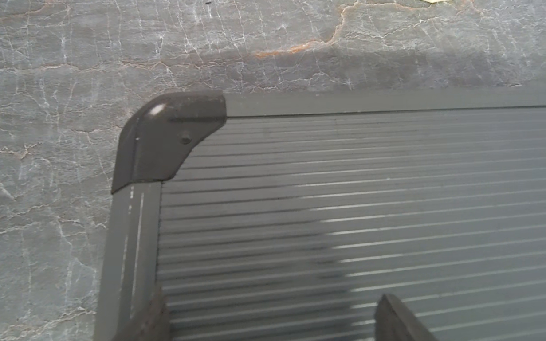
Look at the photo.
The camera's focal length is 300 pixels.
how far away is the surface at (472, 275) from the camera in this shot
Approximately 5.0 inches.
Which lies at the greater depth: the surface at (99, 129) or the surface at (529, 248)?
It would be the surface at (99, 129).
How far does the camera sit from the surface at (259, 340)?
It's roughly 4.2 inches from the lens.
